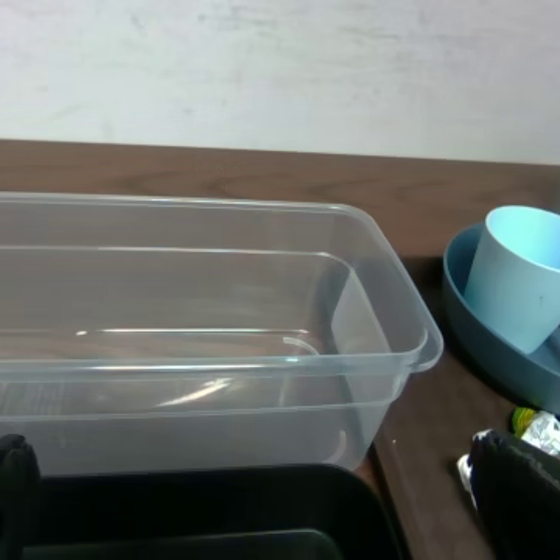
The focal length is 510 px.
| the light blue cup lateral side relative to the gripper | right |
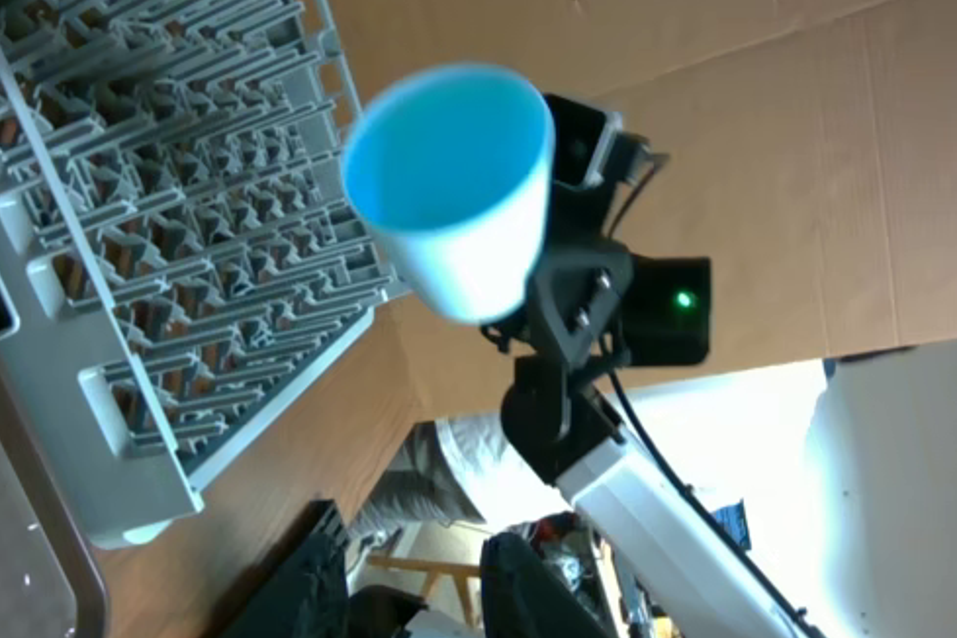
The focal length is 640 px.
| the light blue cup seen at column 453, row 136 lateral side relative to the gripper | right |
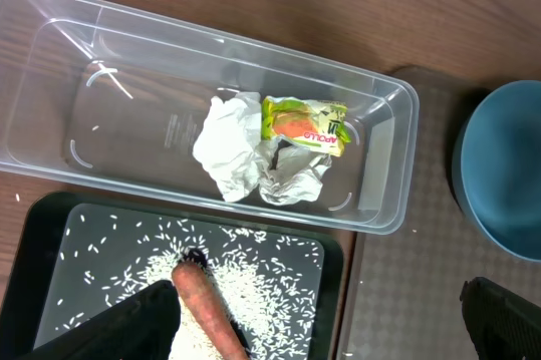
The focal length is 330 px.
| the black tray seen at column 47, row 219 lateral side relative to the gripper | left |
